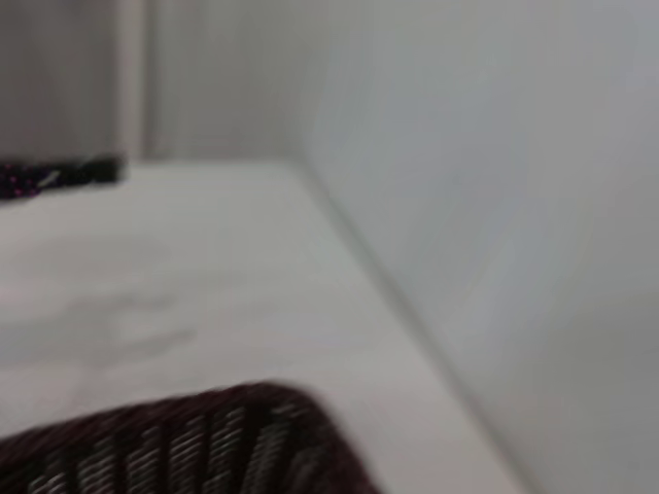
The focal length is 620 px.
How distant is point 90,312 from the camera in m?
0.515

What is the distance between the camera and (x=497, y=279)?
45.7 centimetres

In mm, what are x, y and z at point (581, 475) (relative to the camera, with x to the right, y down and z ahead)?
(164, 153, 422)

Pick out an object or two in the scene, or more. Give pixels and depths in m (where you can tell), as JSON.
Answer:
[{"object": "wall", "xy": [494, 206], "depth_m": 0.450}, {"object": "basket", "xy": [196, 443]}]

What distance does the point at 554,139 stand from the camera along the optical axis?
397mm

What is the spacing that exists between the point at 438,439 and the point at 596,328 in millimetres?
158

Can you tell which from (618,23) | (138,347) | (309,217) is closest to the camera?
(618,23)

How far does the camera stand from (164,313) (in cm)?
53.0

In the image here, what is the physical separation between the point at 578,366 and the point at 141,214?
433 mm

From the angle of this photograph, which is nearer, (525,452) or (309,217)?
(525,452)

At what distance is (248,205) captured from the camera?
0.681 m

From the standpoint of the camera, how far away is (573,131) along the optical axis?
15.12 inches

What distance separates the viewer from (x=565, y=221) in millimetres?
395

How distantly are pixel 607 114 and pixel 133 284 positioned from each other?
398mm

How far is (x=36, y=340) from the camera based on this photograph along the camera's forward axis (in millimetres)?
481

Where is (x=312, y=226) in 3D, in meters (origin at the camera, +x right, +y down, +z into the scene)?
(-0.026, -0.023, 0.670)

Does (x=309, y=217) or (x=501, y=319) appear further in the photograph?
(x=309, y=217)

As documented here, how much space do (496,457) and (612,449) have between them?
3.99 inches
